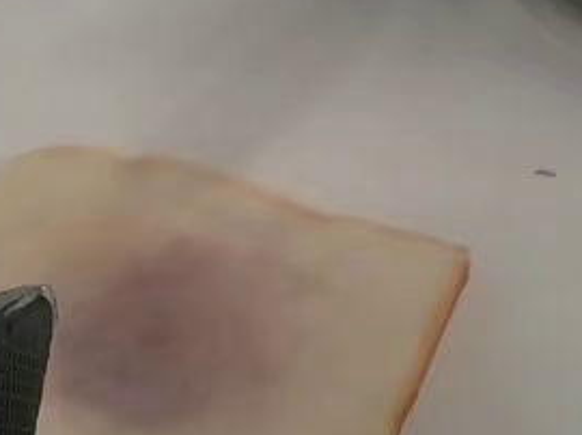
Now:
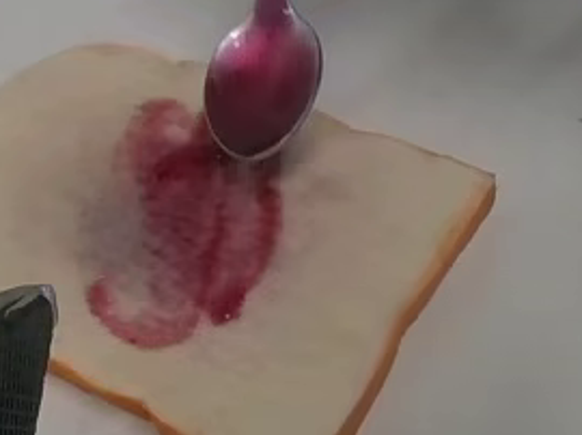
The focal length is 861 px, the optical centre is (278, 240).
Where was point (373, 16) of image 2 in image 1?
[316, 85]
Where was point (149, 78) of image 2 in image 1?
[108, 180]
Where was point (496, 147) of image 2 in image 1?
[458, 214]
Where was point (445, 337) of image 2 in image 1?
[440, 425]
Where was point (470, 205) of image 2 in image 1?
[448, 284]
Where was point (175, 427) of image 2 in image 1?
out of view
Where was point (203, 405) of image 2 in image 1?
out of view
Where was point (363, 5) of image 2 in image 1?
[303, 74]
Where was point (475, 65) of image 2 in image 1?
[423, 128]
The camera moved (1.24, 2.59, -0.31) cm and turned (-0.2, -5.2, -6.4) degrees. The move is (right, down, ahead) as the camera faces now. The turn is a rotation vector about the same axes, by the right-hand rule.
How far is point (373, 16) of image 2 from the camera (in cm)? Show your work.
Same point in image 1: (316, 85)
Lens distortion: small
With the camera's turn undone = (316, 85) rotated by (0.2, 5.2, 6.4) degrees = (412, 90)
Disparity in y = 90 − 16 = 74 px
Pixels from centre = 90 − 240 = -150 px
Depth = (focal length × move down − pixels from centre × move ahead) ÷ disparity = (861 × 2.59 − (-150) × (-0.31)) ÷ 74 = (2229.99 − 46.5) ÷ 74 = 2183.49 ÷ 74 = 29.5 cm
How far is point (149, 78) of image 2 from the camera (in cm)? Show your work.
Same point in image 1: (108, 180)
Lens distortion: small
With the camera's turn undone = (108, 180) rotated by (0.2, 5.2, 6.4) degrees = (196, 164)
Disparity in y = 164 − 78 = 86 px
Pixels from centre = 164 − 240 = -76 px
Depth = (focal length × move down − pixels from centre × move ahead) ÷ disparity = (861 × 2.59 − (-76) × (-0.31)) ÷ 86 = (2229.99 − 23.56) ÷ 86 = 2206.43 ÷ 86 = 25.7 cm
